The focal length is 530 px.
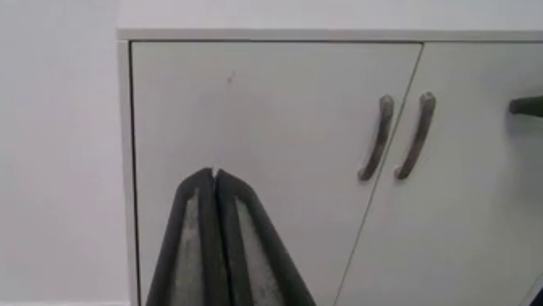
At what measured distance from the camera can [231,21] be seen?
41.0 centimetres

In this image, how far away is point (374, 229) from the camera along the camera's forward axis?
1.845ft

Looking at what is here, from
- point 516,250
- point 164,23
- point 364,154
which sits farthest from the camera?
point 516,250

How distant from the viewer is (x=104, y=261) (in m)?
0.869

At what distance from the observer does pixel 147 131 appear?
1.415 ft

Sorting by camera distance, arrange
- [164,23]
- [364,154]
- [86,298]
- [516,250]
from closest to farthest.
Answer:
1. [164,23]
2. [364,154]
3. [516,250]
4. [86,298]

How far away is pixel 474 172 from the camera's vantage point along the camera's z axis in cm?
54.0

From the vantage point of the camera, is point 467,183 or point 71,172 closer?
point 467,183

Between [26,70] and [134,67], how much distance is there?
0.334m

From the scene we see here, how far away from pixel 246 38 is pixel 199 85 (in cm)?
5.0

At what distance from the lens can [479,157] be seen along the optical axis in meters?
0.530

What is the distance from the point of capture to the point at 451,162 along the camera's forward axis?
20.78 inches

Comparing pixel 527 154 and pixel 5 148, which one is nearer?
pixel 527 154

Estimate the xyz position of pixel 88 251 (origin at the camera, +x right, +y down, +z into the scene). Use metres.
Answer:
(-0.308, 0.164, 0.849)

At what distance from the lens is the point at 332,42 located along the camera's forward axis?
428mm

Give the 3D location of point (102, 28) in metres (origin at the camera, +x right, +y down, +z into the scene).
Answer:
(-0.207, -0.153, 0.641)

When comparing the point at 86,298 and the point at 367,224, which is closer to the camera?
the point at 367,224

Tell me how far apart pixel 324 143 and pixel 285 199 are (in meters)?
0.068

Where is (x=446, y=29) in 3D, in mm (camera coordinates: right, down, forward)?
(129, -92, 446)

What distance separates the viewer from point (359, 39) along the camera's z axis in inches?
17.01

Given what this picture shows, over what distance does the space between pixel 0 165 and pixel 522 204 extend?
0.655 metres

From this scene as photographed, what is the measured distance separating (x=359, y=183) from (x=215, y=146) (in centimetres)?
14.8

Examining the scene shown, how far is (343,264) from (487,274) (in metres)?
0.169
